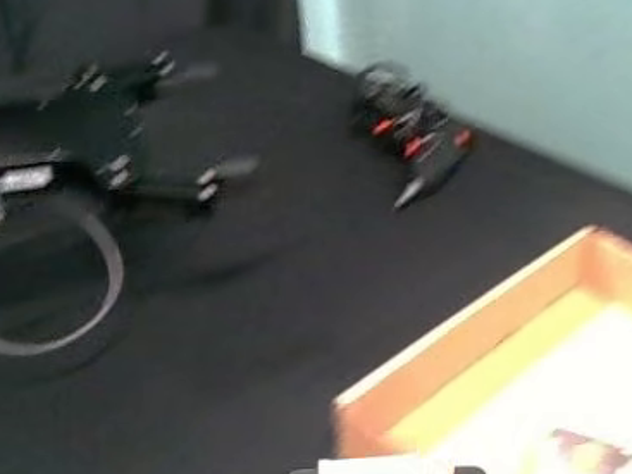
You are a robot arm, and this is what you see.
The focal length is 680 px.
How far back from the lens is point (x=340, y=393)? No need to be exact.
350 mm
Which is more close to camera, point (x=198, y=31) or point (x=596, y=373)?
point (x=596, y=373)
Is point (x=581, y=176) less than 260 mm from the camera?
nope
Is point (x=300, y=461) or point (x=205, y=131) the nearer one?
point (x=300, y=461)
Estimate the camera's range to point (x=531, y=183). No need to be exact.
518 mm
